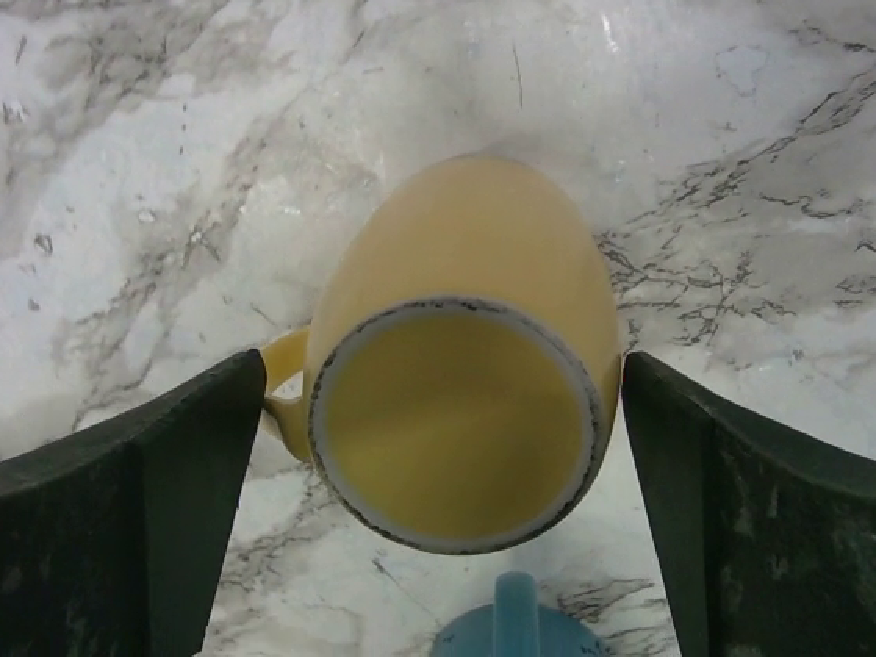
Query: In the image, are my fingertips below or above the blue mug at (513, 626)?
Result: above
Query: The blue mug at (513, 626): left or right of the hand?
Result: right
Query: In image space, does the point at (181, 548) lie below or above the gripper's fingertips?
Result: below
